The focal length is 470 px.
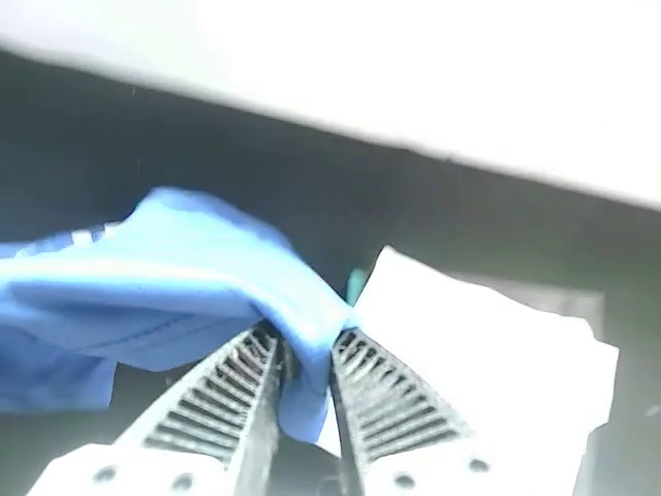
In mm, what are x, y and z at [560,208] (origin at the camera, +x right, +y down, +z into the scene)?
(246, -34, 493)

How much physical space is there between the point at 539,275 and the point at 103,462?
44.5 cm

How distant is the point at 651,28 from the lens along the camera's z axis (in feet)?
1.224

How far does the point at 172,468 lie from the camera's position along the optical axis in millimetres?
74

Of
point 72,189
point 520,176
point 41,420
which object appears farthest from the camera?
point 520,176

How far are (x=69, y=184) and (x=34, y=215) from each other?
0.039 m

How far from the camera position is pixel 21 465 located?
12.14 inches

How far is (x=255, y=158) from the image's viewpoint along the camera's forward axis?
45.7cm

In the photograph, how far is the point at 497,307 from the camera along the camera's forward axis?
1.326 feet

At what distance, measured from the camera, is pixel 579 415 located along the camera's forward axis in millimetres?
373

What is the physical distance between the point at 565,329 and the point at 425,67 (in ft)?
0.876

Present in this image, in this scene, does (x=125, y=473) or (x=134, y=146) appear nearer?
(x=125, y=473)

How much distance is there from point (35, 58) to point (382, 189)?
0.372m

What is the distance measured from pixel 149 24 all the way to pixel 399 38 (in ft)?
0.796

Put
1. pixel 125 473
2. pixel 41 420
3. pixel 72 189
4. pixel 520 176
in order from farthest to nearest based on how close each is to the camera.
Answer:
pixel 520 176, pixel 72 189, pixel 41 420, pixel 125 473

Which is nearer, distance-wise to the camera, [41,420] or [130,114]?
[41,420]

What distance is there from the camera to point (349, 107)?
496 millimetres

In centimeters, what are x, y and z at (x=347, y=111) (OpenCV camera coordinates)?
(2.4, -13.9, 50.0)

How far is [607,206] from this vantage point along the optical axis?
0.506 m

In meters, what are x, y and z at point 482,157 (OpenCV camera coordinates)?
(0.171, -0.091, 0.510)

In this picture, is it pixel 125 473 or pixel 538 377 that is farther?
pixel 538 377

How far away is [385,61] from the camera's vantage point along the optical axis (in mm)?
446

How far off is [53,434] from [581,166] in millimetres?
540
